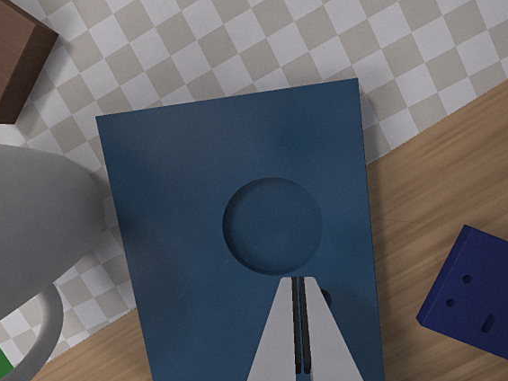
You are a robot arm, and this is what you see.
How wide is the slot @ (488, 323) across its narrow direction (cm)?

0.5 centimetres.

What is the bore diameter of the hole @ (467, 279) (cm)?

0.5 centimetres.

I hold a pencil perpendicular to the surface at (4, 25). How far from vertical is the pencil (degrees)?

0°.

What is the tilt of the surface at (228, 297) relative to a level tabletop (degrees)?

0°.

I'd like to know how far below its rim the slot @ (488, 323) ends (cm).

0.5 centimetres.

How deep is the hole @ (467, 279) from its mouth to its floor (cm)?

0.5 centimetres.

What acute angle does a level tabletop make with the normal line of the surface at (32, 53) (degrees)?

0°.

